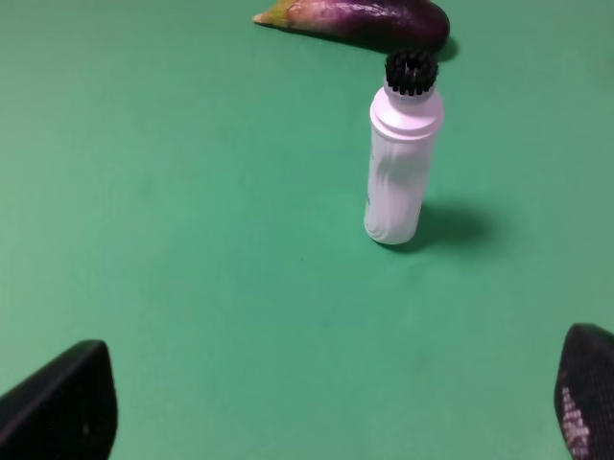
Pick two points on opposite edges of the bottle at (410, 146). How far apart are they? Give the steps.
True size ~ 3.4 cm
Opposite edges: (371, 145), (432, 148)
Apparent size = sqrt((432 - 371)**2 + (148 - 145)**2) = 61 px
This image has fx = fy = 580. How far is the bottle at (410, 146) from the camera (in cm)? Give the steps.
Distance from the camera = focal length * true size / apparent size = 580 * 3.4 / 61 = 32.3 cm
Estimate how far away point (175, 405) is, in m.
0.345
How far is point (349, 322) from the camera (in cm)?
37.4
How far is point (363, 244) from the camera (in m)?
0.409
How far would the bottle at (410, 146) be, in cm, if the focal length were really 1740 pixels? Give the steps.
Distance from the camera = focal length * true size / apparent size = 1740 * 3.4 / 61 = 97.0 cm
